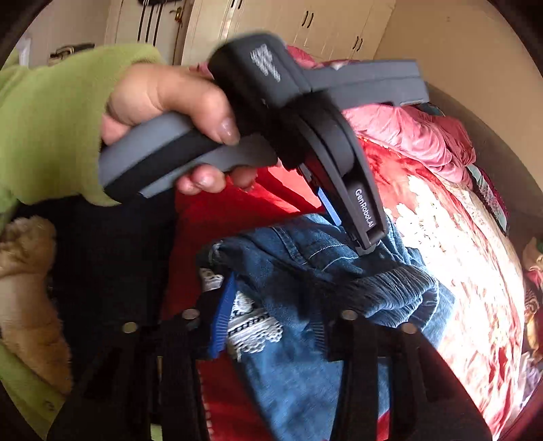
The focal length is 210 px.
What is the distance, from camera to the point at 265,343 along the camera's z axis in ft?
0.403

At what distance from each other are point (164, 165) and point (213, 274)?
7.4 centimetres

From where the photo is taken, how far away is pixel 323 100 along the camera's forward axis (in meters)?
0.071

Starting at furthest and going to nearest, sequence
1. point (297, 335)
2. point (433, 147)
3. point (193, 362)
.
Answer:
1. point (433, 147)
2. point (297, 335)
3. point (193, 362)

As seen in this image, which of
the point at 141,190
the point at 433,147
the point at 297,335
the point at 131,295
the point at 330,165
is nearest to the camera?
the point at 330,165

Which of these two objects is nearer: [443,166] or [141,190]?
[141,190]

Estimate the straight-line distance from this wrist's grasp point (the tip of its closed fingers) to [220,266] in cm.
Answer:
3.4

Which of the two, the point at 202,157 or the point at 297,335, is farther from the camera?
the point at 297,335

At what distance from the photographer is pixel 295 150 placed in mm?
85

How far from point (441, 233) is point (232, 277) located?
373mm

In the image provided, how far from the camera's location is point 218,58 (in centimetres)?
6.5

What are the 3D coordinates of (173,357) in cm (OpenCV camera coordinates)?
(-3.2, 4.5, 5.3)

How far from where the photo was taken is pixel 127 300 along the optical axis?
15.1 centimetres

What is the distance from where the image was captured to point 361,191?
0.289 feet

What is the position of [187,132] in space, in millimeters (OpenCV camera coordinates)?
(-43, -48, 95)

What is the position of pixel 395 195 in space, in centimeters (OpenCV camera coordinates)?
(21.3, -4.8, 30.5)

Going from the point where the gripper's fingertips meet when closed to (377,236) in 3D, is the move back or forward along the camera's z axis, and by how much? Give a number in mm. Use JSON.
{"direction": "back", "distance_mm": 26}

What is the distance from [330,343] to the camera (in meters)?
0.070

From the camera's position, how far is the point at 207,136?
0.095 metres

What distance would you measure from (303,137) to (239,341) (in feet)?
0.387

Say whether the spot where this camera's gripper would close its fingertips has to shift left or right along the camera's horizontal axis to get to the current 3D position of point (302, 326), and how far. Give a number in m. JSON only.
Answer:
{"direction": "right", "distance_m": 0.019}

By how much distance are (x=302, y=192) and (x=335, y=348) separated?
0.648 feet

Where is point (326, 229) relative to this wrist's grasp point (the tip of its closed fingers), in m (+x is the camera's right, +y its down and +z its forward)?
(0.046, -0.032, 0.039)

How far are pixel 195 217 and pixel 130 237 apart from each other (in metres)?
0.071

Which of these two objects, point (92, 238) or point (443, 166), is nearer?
point (92, 238)

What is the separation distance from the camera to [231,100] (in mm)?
86
